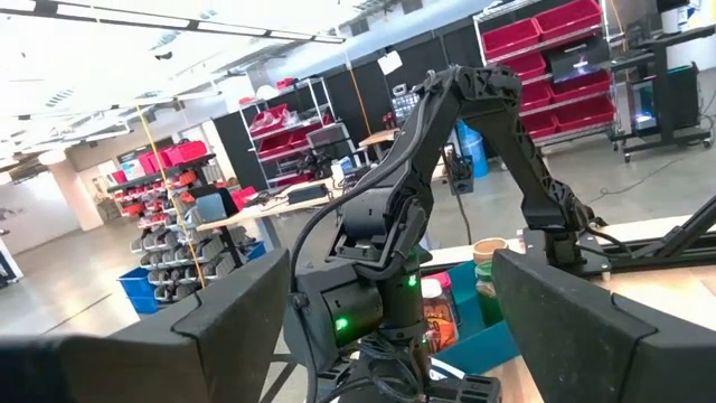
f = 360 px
> For this image, determine the depth of point (50, 258).
[a] 899 cm
[b] 496 cm
b
> How far is point (133, 211) from me, looking through this camera?
[a] 303 cm
[b] 211 cm
a
> I need to know if point (425, 321) is closer than 17 cm to the camera.
[a] No
[b] Yes
a
> Depth estimate for point (261, 138), please.
[a] 501 cm
[b] 796 cm
[c] 1265 cm
[d] 2009 cm
a
> What's the camera's distance to point (77, 153)?
[a] 933 cm
[b] 1751 cm
[c] 498 cm
[d] 265 cm
c
> Next: point (490, 30) or point (0, 157), which is closer to the camera?
[a] point (0, 157)
[b] point (490, 30)
b
> Roughly how far is point (0, 157) from point (77, 153) in the actual scene?
[a] 79 cm
[b] 36 cm
a
